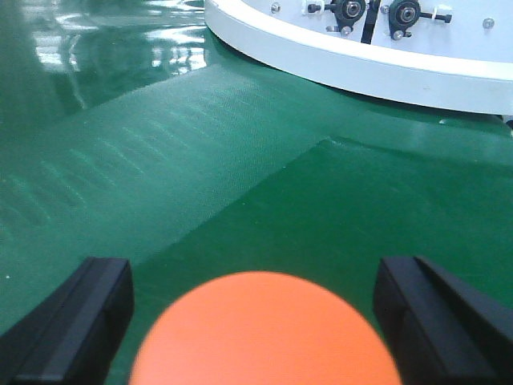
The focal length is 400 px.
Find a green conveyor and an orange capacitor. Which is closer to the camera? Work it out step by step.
Green conveyor: pixel (157, 148), depth ≈ 26.2 cm
Orange capacitor: pixel (252, 328), depth ≈ 8.3 cm
Comparison: 8.3 < 26.2
Answer: orange capacitor
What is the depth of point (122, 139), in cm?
26.8
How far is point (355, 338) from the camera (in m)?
0.090
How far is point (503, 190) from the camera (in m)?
0.257
